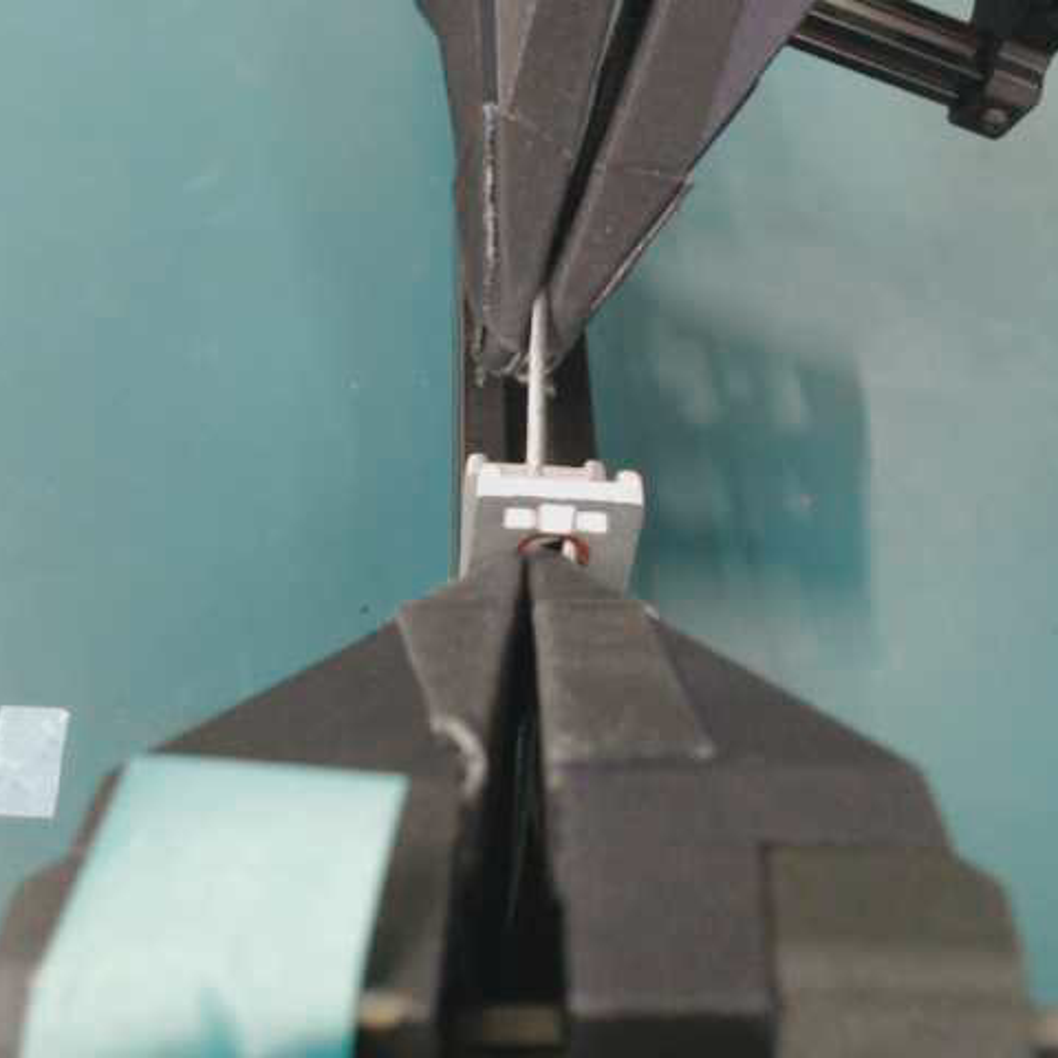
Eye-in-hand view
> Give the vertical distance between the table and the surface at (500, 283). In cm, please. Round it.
6 cm.
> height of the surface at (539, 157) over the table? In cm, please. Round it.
8 cm.
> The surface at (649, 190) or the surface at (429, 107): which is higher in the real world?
The surface at (649, 190).
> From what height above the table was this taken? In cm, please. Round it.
18 cm.
